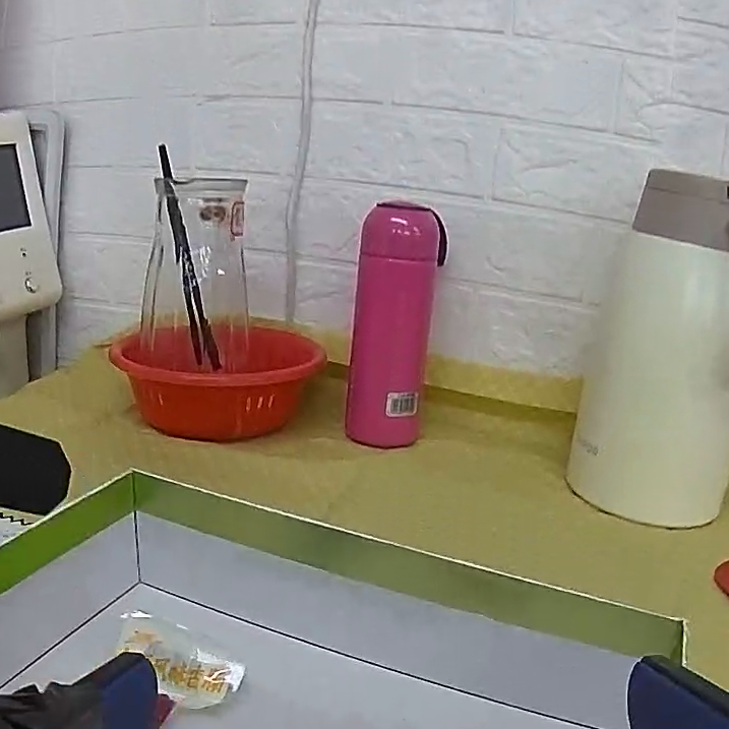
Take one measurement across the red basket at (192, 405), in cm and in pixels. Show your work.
Real size ≈ 14.4 cm
Edge pixels: (132, 389), (308, 378)
Apparent size = √((308 − 132)² + (389 − 378)²) = 176 px
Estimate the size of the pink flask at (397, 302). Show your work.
Real size ≈ 20.0 cm
Edge pixels: (384, 446), (407, 203)
Apparent size = √((407 − 384)² + (446 − 203)²) = 244 px
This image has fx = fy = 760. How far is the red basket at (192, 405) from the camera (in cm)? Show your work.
Distance = focal length × real size ÷ apparent size = 760 × 14.4 ÷ 176 = 62.2 cm
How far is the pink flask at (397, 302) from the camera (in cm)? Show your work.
Distance = focal length × real size ÷ apparent size = 760 × 20.0 ÷ 244 = 62.3 cm
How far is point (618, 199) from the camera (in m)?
0.591
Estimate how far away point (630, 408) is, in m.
0.535
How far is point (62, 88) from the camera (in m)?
0.707
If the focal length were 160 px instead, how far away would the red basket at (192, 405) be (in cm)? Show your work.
Distance = focal length × real size ÷ apparent size = 160 × 14.4 ÷ 176 = 13.1 cm
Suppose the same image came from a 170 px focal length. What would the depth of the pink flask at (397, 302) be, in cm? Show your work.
Distance = focal length × real size ÷ apparent size = 170 × 20.0 ÷ 244 = 13.9 cm
